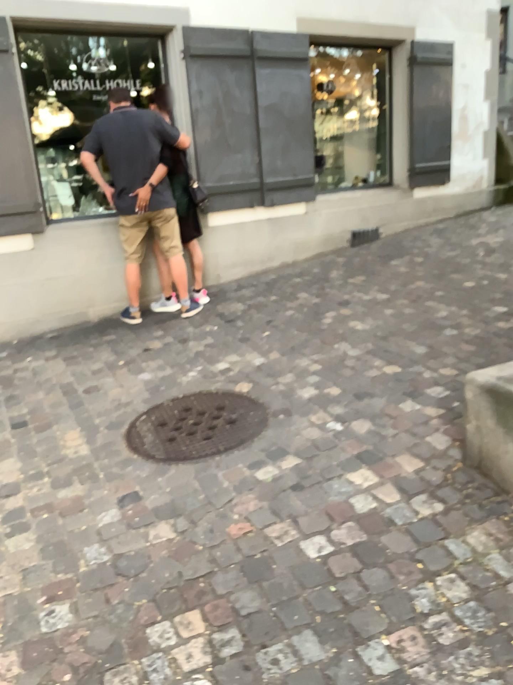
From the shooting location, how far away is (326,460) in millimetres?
2400

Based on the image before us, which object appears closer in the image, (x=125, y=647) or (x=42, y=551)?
(x=125, y=647)

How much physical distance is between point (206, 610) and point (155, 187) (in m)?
3.24

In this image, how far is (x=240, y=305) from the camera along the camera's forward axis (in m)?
4.54

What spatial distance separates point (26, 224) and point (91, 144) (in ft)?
2.44

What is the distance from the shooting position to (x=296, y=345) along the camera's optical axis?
3.65 meters

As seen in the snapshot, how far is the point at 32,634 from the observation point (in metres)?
1.69

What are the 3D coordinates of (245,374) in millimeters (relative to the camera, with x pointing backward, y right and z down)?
(-3322, -68, 197)

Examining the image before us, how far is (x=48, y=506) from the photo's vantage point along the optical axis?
2.27 meters

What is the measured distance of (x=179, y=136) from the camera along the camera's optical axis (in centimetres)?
425

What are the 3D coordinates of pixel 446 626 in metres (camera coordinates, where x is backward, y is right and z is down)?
(-1.62, 0.53, 0.81)

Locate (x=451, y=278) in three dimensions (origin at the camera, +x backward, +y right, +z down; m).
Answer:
(-4.60, 1.55, -0.50)

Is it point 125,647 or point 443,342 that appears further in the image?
point 443,342

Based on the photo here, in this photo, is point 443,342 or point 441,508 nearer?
point 441,508

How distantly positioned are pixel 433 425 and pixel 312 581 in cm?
105

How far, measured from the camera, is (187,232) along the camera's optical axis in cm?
460

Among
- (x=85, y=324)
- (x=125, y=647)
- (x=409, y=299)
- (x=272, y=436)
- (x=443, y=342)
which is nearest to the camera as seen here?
(x=125, y=647)

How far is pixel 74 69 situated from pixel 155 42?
683mm

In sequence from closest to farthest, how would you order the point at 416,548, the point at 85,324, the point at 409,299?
1. the point at 416,548
2. the point at 409,299
3. the point at 85,324

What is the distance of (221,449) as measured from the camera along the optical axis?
256cm

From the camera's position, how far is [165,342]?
3965 mm

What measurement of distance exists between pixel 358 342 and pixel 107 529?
2.00 meters

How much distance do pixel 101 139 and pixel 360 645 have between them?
143 inches
